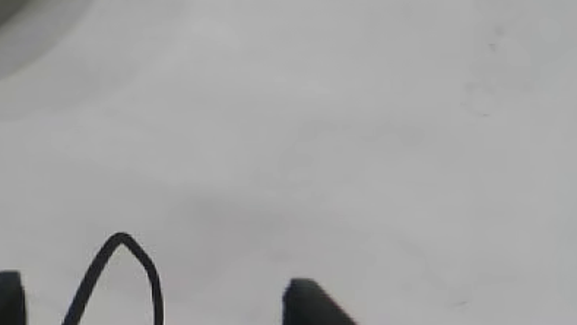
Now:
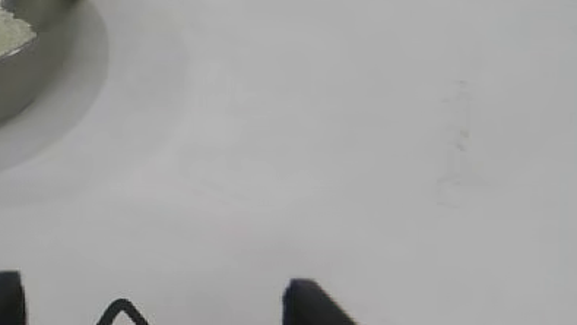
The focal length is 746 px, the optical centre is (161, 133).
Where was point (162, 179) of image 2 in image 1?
[169, 86]
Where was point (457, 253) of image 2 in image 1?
[485, 161]
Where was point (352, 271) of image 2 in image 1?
[372, 183]
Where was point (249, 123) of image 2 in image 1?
[262, 21]
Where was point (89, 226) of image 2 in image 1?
[92, 139]
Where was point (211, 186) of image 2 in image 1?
[221, 93]
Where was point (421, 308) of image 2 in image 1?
[444, 221]
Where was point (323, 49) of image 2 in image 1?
out of view
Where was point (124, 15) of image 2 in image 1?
out of view
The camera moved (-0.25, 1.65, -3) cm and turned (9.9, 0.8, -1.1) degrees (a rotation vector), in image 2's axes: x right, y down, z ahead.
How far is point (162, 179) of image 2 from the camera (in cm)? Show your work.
In image 1: (169, 86)
Lens distortion: small
Without the rotation = (169, 86) rotated by (-9.9, -0.8, 1.1) degrees = (158, 215)
Disparity in y = 215 − 179 = 36 px
Pixels from centre = 215 − 133 = 82 px
Depth = (focal length × move down − pixels from centre × move ahead) ÷ disparity = (746 × 1.65 − 82 × (-3)) ÷ 36 = (1230.9 − (-246)) ÷ 36 = 1476.9 ÷ 36 = 41.0 cm
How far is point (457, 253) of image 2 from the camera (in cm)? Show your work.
In image 1: (485, 161)
Lens distortion: small
Without the rotation = (485, 161) rotated by (-9.9, -0.8, 1.1) degrees = (478, 298)
Disparity in y = 298 − 253 = 45 px
Pixels from centre = 298 − 133 = 165 px
Depth = (focal length × move down − pixels from centre × move ahead) ÷ disparity = (746 × 1.65 − 165 × (-3)) ÷ 45 = (1230.9 − (-495)) ÷ 45 = 1725.9 ÷ 45 = 38.4 cm
